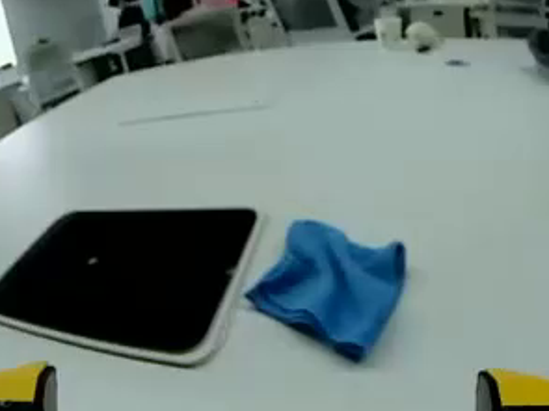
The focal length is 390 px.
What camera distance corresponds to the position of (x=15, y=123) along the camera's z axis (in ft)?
12.520

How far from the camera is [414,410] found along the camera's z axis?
0.164 meters

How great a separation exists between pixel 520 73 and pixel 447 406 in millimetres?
704

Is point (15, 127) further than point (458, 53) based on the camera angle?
Yes

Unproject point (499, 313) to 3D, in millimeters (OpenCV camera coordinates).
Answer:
(134, 64, 201)

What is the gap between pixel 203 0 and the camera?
2590 mm

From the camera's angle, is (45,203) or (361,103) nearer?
(45,203)

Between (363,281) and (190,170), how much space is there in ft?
0.918

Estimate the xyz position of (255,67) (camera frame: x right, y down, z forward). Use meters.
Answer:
(-0.042, -0.334, 0.917)

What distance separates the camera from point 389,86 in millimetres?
618

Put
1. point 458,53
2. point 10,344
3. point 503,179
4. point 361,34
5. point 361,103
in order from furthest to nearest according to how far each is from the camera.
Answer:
point 361,34, point 458,53, point 361,103, point 503,179, point 10,344

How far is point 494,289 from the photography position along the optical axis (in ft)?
0.716

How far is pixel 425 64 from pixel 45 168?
29.01 inches

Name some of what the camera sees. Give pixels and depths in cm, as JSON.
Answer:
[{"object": "white round table", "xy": [523, 190], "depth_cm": 30.2}, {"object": "crumpled blue cleaning cloth", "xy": [330, 285], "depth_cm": 22.1}]

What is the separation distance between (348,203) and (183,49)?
2.045m

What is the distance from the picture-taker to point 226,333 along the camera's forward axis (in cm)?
22.6

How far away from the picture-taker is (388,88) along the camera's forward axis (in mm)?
612

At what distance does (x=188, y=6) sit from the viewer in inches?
81.45
